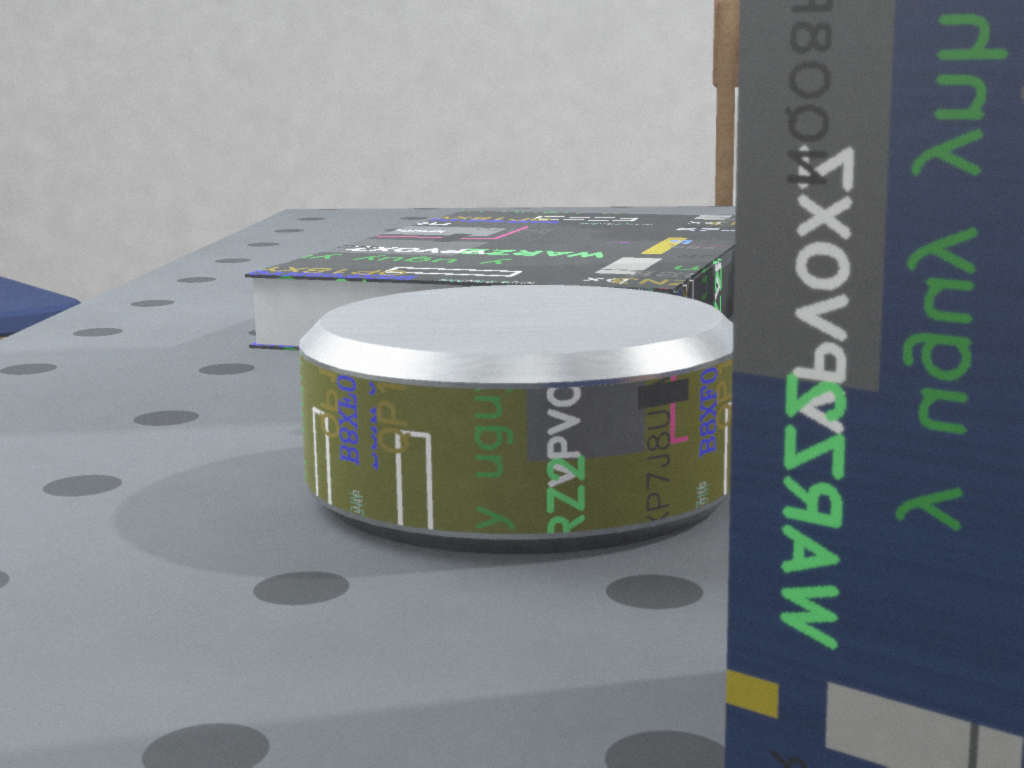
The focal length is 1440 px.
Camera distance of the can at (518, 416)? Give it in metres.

0.239m.

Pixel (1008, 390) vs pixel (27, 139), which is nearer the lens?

Pixel (1008, 390).

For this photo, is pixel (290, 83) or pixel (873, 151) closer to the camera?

Pixel (873, 151).

